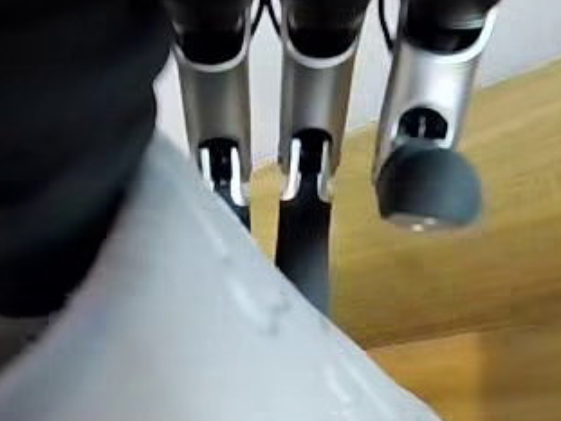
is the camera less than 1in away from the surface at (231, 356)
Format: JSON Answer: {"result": false}
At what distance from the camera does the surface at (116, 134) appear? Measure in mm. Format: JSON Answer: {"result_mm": 69}
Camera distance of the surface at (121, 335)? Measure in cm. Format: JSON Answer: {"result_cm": 6.3}
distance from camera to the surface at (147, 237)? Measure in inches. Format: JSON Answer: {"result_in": 3.0}
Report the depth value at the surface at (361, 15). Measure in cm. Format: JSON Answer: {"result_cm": 12.4}
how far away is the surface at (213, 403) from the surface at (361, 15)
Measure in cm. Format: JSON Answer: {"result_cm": 8.8}
